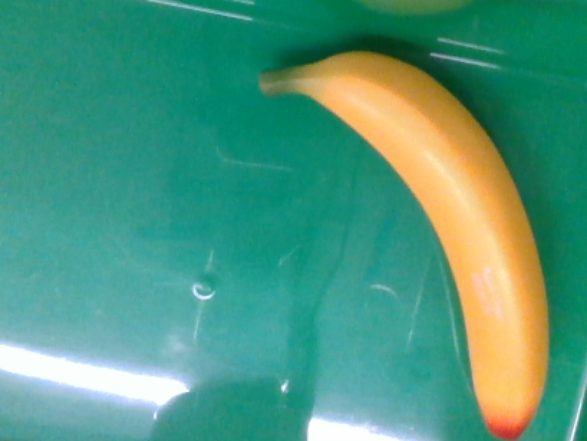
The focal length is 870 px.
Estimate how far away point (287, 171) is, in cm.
37.0
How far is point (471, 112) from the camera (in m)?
0.371
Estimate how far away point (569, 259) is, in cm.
38.2
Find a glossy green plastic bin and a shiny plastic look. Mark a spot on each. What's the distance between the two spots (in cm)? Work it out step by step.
Glossy green plastic bin: at (50, 224), depth ≈ 36.7 cm
Shiny plastic look: at (445, 210), depth ≈ 34.0 cm
Offset in the image plane ≈ 16.1 cm
Depth offset = 36.7 − 34.0 = 2.7 cm
Straight-line distance = √(offset in the image plane² + depth offset²) = √(16.1² + 2.7²) = 16.3 cm
